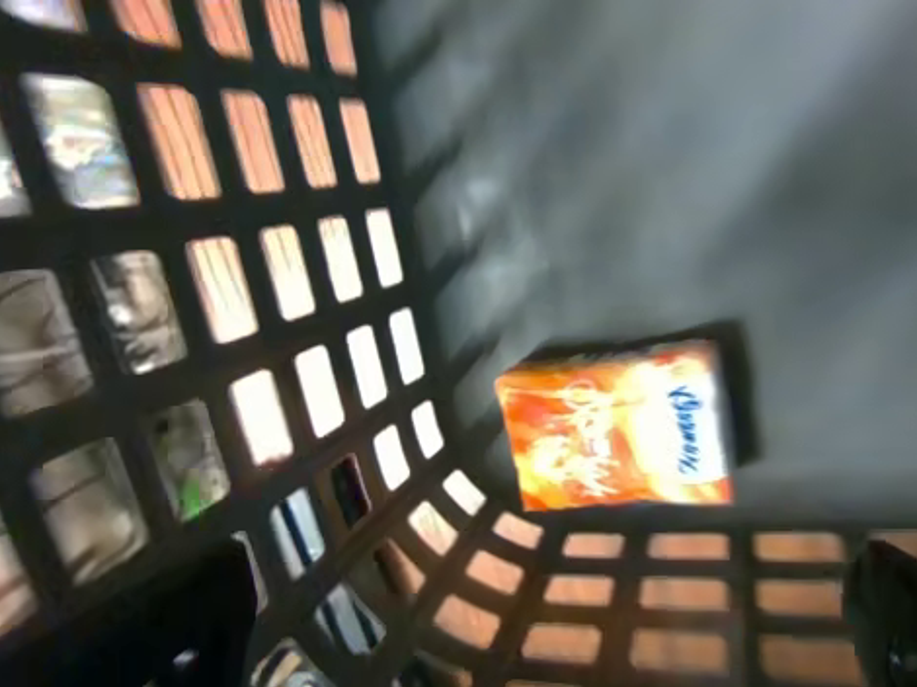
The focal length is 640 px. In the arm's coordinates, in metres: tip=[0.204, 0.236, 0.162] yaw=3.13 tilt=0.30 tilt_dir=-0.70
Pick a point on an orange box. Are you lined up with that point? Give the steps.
Orange box: pixel (613, 422)
Where the gripper would land: (630, 360)
Error right in the image ≈ -0.005 m
Error up in the image ≈ -0.020 m
Image right, in the arm's axes = (cos(yaw), sin(yaw)) = (cos(3.13), sin(3.13)) = (-1.000, 0.012)
Image up, in the arm's axes = (-sin(yaw), cos(yaw)) = (-0.012, -1.000)
Move = error right · image right + error up · image up = -0.005 · (-1.000, 0.012) + (-0.020) · (-0.012, -1.000) = (0.005, 0.020) m
Target = tip + move = (0.204, 0.236) + (0.005, 0.020) = (0.209, 0.256) m
Length of the move = √(0.005² + 0.020²) = 0.021 m
Lined up (within 0.02 m)? 0.021 ≥ 0.02, so no
